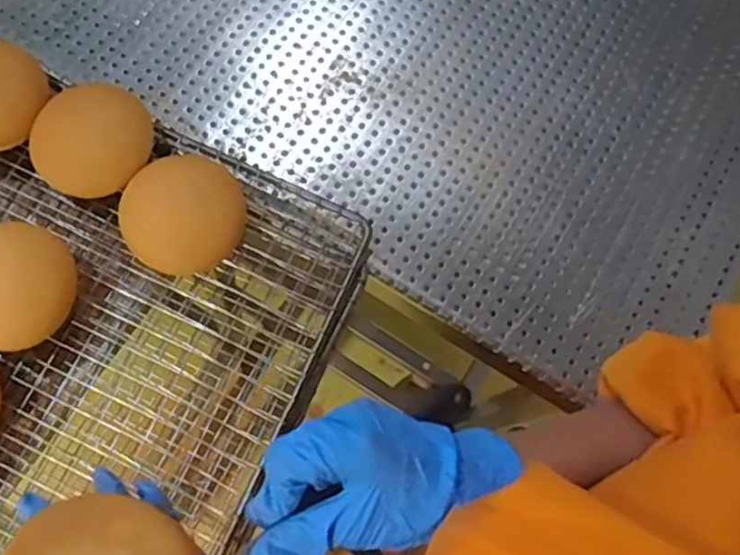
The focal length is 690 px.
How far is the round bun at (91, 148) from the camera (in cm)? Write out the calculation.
Edge pixels: (28, 140), (154, 140)
True size: about 10.5 cm
Size in the image = 154 - 28 = 126 px
Distance = focal length * true size / size in the image = 690 * 10.5 / 126 = 57.5 cm
